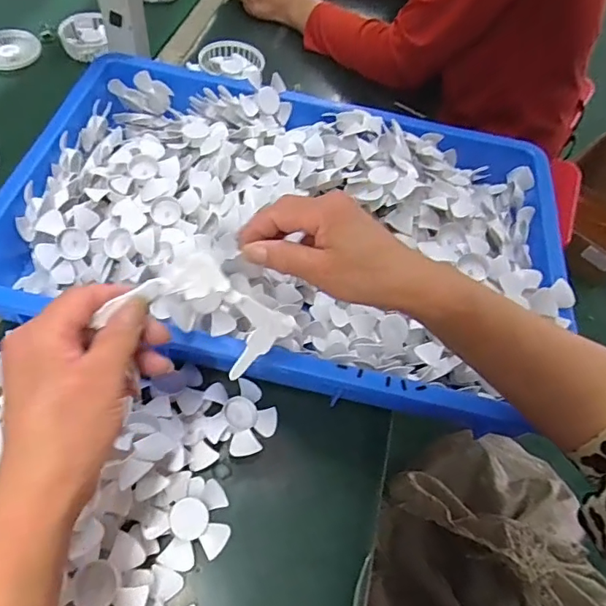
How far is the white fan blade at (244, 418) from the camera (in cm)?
46.2
